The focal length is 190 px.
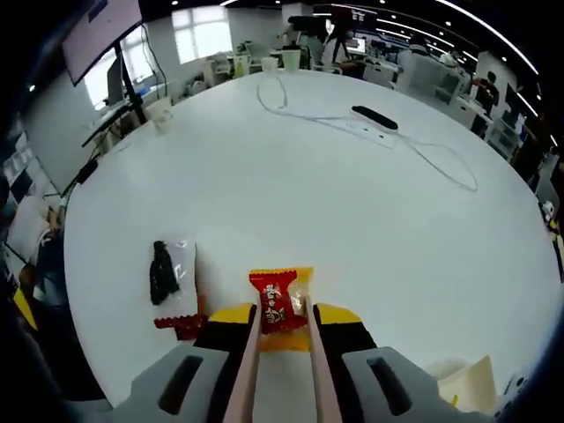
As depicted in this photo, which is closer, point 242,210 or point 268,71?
point 242,210

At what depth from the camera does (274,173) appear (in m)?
0.239

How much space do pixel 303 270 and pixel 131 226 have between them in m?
0.245

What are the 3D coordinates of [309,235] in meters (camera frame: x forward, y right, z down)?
(0.183, 0.024, 0.017)

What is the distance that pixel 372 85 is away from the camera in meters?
0.598

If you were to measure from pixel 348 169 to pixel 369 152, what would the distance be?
0.070 meters

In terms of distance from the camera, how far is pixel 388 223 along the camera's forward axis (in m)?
0.186

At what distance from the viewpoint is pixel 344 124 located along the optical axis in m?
0.322

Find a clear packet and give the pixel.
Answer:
(167, 269)

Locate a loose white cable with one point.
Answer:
(423, 150)

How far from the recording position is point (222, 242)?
181mm

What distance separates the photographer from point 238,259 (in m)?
0.170

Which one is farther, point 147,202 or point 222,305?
point 147,202

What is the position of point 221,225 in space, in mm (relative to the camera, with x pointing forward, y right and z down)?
(194, -69, 8)

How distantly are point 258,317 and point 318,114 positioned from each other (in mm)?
396

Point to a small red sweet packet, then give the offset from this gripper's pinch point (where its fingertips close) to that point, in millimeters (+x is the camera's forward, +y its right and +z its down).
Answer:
[275,304], offset (-23, -17, -3)

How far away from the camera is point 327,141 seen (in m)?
0.284

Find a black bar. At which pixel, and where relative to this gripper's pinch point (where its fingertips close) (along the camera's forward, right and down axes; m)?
(375, 116), offset (0.205, 0.188, -0.280)

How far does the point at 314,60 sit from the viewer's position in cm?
145.3

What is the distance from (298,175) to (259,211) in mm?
73

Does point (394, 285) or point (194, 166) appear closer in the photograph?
point (394, 285)

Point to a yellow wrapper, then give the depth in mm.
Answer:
(304, 277), 118 mm
